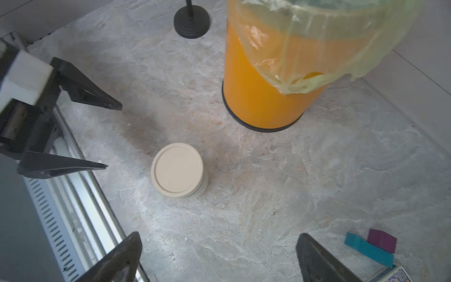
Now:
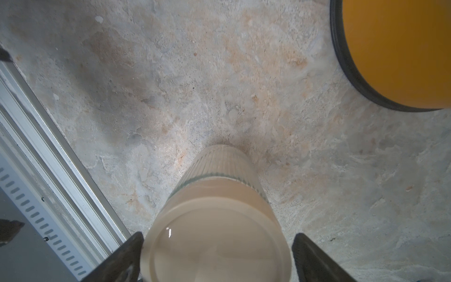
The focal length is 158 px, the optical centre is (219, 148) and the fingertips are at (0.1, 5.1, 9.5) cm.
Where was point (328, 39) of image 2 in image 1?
[227, 113]
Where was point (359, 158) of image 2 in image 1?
[264, 157]
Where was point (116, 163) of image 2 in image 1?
[128, 192]
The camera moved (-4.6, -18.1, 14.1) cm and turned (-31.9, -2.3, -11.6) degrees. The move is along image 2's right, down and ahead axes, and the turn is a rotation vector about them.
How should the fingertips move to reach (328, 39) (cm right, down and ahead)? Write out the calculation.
Match in image 1: (227, 113)
Lens distortion: small
Corrected for the turn = (227, 113) rotated by (31.9, 2.3, 11.6) degrees = (258, -2)
Disparity in x = 258 - 328 = -70 px
Pixels from centre = 258 - 219 = 39 px
Depth = (focal length * move right - pixels from centre * move ahead) / disparity = (158 * (-4.6) - 39 * 14.1) / (-70) = (-726.8 - 549.9) / (-70) = -1276.7 / (-70) = 18.2 cm
Right of the camera ~ 12.5 cm
Down from the camera ~ -11.6 cm
Offset = (right, down, depth) - fingertips = (12.5, -11.6, 18.2) - (0.1, 5.1, 9.5) = (12.4, -16.7, 8.7) cm
Would the fingertips close on that exact spot? no
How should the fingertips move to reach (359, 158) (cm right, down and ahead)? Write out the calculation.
Match in image 1: (264, 157)
Lens distortion: small
Corrected for the turn = (264, 157) rotated by (31.9, 2.3, 11.6) degrees = (284, 74)
Disparity in y = 74 - 158 = -84 px
Pixels from centre = 74 - 148 = -74 px
Depth = (focal length * move down - pixels from centre * move ahead) / disparity = (158 * (-18.1) - (-74) * 14.1) / (-84) = (-2859.8 - (-1043.4)) / (-84) = -1816.4 / (-84) = 21.6 cm
Right of the camera = (x - centre x) * depth / focal length = (359 - 219) * 21.6 / 158 = 19.1 cm
Down from the camera = (y - centre y) * depth / focal length = (158 - 148) * 21.6 / 158 = 1.4 cm
Offset = (right, down, depth) - fingertips = (19.1, 1.4, 21.6) - (0.1, 5.1, 9.5) = (19.0, -3.7, 12.1) cm
Would the fingertips close on that exact spot? no
